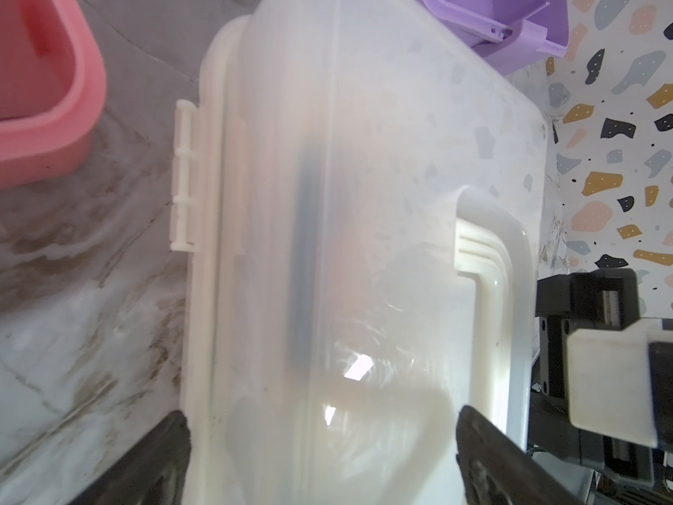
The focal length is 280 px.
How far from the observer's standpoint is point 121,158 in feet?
0.462

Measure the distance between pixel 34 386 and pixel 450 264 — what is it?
19.2cm

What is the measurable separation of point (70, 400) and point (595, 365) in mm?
223

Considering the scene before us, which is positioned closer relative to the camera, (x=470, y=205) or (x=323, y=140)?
(x=323, y=140)

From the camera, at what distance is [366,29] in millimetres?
85

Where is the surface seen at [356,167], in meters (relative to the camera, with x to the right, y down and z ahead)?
(0.006, -0.024, 0.088)

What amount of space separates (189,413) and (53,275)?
0.096m

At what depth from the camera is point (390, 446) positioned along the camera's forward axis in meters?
0.109

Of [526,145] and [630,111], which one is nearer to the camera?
[526,145]

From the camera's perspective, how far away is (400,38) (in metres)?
0.092

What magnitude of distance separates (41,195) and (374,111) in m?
0.151

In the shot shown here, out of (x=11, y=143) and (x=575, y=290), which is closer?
(x=11, y=143)

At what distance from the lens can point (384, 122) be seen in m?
0.092

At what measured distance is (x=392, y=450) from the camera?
4.32 inches

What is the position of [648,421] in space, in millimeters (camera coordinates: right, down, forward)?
(96, 48, 90)

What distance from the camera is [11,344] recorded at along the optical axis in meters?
0.117

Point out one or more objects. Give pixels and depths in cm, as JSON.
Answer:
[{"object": "purple toolbox", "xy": [491, 26], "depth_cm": 21.8}, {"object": "pink toolbox", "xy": [11, 130], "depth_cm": 7.1}]

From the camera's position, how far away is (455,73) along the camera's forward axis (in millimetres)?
108
